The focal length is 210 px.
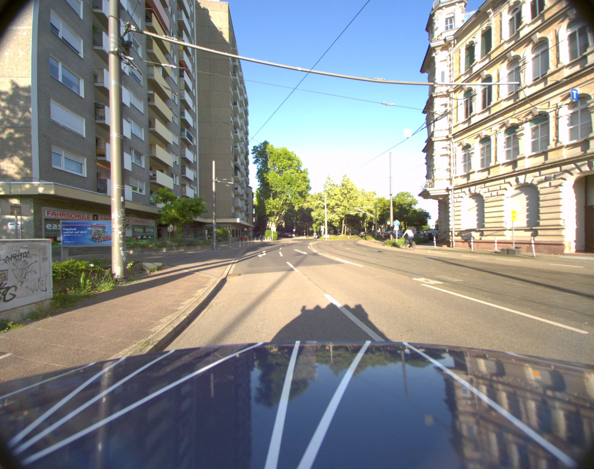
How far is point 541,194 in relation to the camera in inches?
465

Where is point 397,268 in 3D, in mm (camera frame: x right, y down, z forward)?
(4373, 1421, 9200)

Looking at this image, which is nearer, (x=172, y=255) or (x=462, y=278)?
(x=462, y=278)

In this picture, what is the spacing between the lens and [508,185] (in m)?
13.4

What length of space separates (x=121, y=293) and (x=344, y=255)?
12.3m

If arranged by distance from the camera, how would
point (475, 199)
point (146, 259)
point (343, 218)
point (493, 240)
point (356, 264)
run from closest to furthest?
point (356, 264) < point (146, 259) < point (493, 240) < point (475, 199) < point (343, 218)

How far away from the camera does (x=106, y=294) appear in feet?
17.7

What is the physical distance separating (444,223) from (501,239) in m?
5.54

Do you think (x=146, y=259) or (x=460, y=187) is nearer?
(x=146, y=259)

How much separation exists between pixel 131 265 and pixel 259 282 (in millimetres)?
4826

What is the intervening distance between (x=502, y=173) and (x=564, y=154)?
2.80 m

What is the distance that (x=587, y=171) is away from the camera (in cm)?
1019

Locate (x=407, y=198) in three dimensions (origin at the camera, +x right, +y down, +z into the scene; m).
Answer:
(37.35, -12.91, 71.26)

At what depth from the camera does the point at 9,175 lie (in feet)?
37.2

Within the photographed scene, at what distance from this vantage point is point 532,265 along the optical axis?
9886mm

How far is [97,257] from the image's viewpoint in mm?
13228

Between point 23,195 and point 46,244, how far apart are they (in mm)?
2857

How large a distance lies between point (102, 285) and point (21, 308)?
2781 millimetres

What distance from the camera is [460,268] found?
9.23 meters

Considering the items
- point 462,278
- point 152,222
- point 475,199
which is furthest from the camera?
point 152,222

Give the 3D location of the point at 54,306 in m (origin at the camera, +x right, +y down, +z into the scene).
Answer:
(-4.88, 1.40, 4.17)

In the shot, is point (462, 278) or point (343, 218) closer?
point (462, 278)

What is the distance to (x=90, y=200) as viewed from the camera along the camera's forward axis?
44.1ft
